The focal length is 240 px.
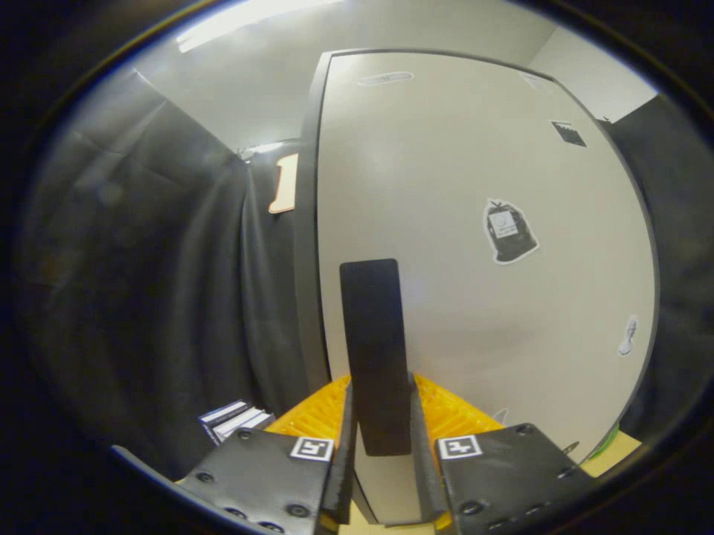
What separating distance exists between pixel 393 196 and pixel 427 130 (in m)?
0.070

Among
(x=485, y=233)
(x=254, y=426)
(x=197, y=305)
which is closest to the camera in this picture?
(x=485, y=233)

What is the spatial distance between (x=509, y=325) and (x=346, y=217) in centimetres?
12.8

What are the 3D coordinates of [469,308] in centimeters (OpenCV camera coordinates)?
(6.6, 2.8, 13.0)

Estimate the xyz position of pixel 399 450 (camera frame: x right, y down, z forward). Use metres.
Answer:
(0.020, 0.121, 0.100)

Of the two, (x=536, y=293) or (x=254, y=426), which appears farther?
(x=254, y=426)

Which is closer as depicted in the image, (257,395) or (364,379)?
(364,379)

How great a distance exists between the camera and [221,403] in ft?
1.924

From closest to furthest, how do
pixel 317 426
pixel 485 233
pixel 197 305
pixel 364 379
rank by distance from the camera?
1. pixel 317 426
2. pixel 364 379
3. pixel 485 233
4. pixel 197 305

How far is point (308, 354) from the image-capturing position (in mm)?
146

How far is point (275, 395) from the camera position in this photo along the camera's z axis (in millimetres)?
760

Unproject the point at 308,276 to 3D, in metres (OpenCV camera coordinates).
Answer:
(-0.030, 0.006, 0.150)

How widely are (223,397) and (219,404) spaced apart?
34 mm

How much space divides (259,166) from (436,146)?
102.4 cm

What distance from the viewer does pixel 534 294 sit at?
12.3 cm

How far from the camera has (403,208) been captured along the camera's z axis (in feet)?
0.465

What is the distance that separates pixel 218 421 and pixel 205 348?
0.329 metres

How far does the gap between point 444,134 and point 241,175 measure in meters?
1.001

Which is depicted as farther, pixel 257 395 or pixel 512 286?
pixel 257 395

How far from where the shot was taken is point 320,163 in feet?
0.502

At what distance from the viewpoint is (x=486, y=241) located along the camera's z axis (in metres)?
0.131

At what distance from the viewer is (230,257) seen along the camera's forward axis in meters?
0.818

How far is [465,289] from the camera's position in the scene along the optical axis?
0.430 feet
